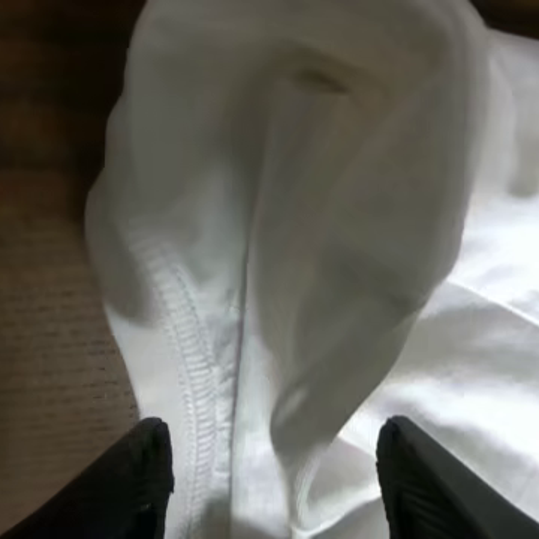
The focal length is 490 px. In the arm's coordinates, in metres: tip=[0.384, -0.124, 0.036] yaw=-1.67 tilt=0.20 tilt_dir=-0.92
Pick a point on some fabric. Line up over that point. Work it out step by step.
Fabric: at (419, 214)
Going straight down, the gripper lands at: (252, 356)
Error right in the image ≈ 0.040 m
Error up in the image ≈ 0.038 m
Image right, in the arm's axes = (cos(yaw), sin(yaw)) = (cos(-1.67), sin(-1.67)) = (-0.099, -0.995)
Image up, in the arm's axes = (-sin(yaw), cos(yaw)) = (0.995, -0.099)
Move = error right × image right + error up × image up = 0.040 × (-0.099, -0.995) + 0.038 × (0.995, -0.099) = (0.034, -0.044) m
Goal = tip + move = (0.384, -0.124) + (0.034, -0.044) = (0.418, -0.168) m
Distance to move = √(0.034² + (-0.044)²) = 0.056 m
Lined up already (within 0.02 m)? 0.056 ≥ 0.02, so no
